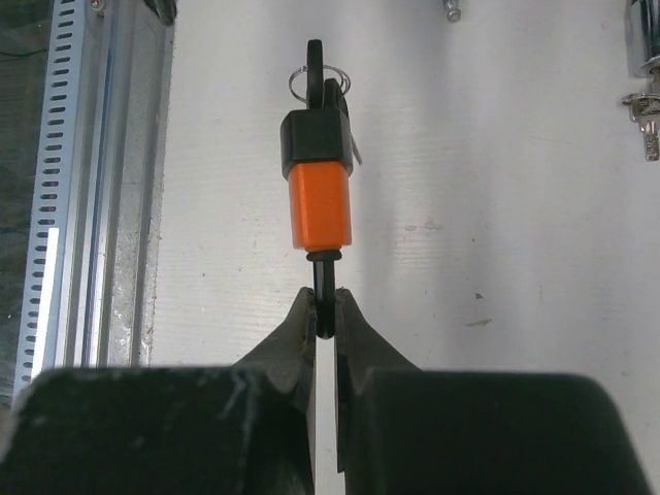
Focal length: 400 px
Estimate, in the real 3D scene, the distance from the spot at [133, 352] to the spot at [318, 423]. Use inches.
around 6 in

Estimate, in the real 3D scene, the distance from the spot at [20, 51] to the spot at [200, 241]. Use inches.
around 10 in

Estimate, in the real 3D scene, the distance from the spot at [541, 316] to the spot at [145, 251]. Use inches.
around 11 in

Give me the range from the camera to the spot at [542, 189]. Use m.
around 0.25 m

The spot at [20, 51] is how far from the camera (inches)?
around 14 in

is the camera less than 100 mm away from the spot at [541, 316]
no

